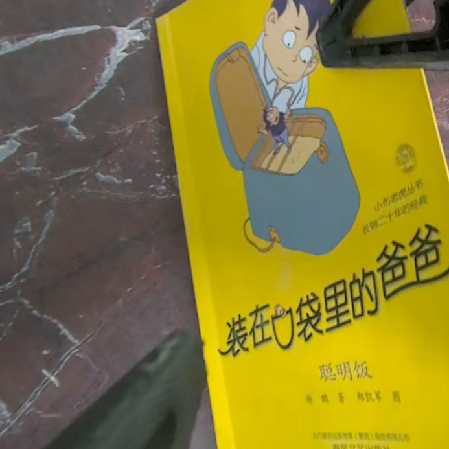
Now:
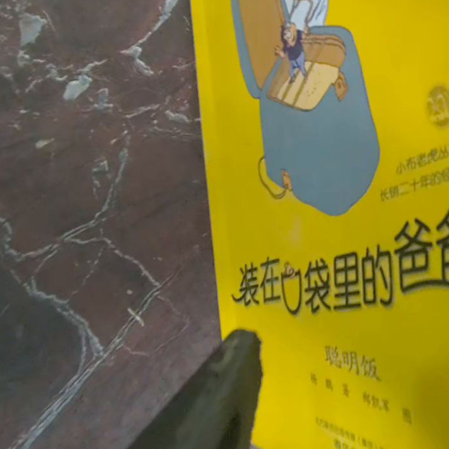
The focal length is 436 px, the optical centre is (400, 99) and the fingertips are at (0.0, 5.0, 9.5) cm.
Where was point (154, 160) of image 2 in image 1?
[81, 219]
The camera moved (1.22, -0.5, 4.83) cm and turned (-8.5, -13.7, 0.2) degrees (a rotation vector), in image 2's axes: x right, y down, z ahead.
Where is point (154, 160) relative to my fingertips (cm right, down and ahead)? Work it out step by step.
In image 1: (81, 219)
Lens distortion: small
With the camera's turn undone = (81, 219) rotated by (8.5, 13.7, -0.2) degrees = (226, 142)
Shift in x = 226 - 154 = 72 px
Pixels from centre = 226 - 400 = -174 px
Depth = (focal length · move right - pixels from centre · move ahead) / shift = (436 · 1.22 - (-174) · 4.83) / 72 = (531.92 - (-840.42)) / 72 = 1372.34 / 72 = 19.1 cm
Right of the camera ≈ -10.8 cm
Down from the camera ≈ 2.5 cm
Offset = (right, down, depth) - fingertips = (-10.8, 2.5, 19.1) - (0.0, 5.0, 9.5) = (-10.8, -2.5, 9.6) cm
Between the fingers? no
